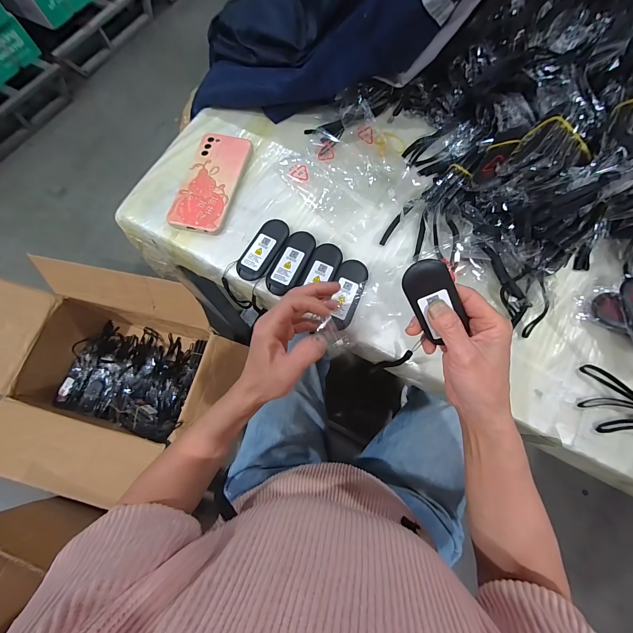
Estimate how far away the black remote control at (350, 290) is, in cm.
37.0
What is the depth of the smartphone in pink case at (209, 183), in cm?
42.8
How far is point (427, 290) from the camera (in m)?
0.260
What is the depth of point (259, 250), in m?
0.391
